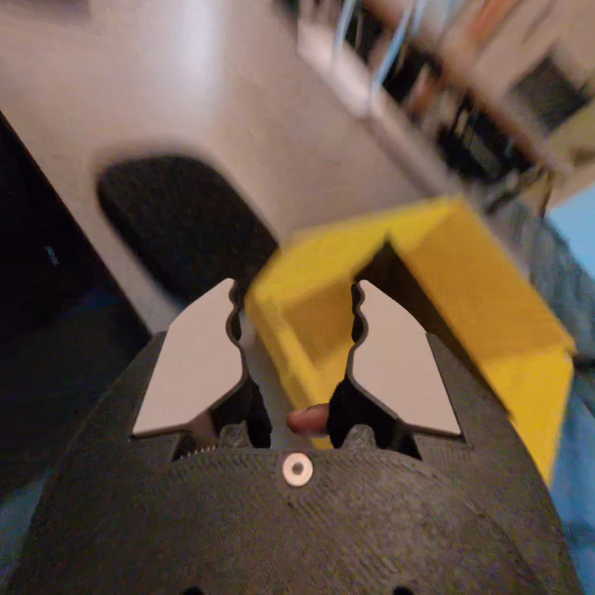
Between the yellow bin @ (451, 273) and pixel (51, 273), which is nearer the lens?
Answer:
Pixel (51, 273).
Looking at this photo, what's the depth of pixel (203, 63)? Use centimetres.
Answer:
37.2 centimetres.
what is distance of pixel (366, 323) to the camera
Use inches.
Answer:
3.8 inches.
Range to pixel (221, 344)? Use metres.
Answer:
0.085 metres.
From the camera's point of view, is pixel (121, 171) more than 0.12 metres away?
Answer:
Yes.
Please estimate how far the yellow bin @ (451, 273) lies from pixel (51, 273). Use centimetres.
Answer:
44.6 centimetres.
